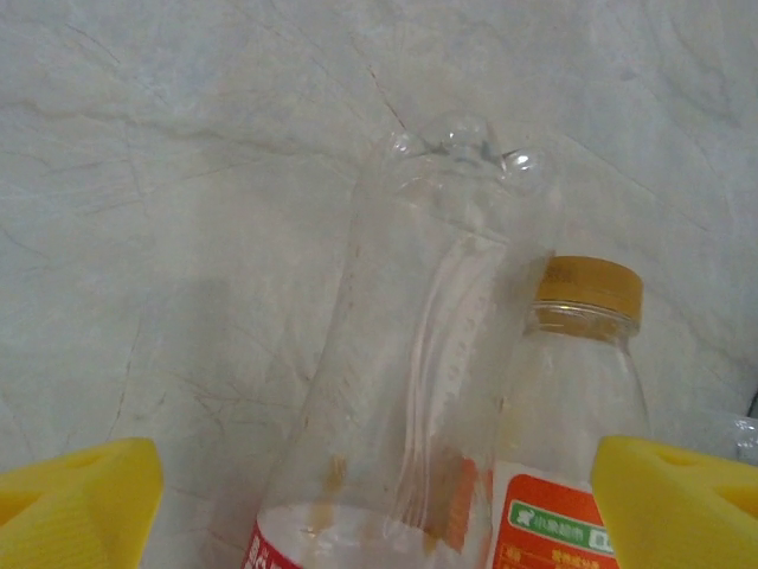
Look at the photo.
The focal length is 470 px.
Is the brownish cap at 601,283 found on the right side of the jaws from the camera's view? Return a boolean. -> true
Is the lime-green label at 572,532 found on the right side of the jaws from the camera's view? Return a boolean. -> true
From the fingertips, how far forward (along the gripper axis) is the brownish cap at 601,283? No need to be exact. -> 0.07m more.
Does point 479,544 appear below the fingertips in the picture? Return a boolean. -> True.
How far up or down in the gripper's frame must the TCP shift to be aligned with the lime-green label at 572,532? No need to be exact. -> You'd move 0.04m down.
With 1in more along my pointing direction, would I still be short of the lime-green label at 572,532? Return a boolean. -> false
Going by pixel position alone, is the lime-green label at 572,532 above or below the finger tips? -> In the picture, the lime-green label at 572,532 is below the finger tips.
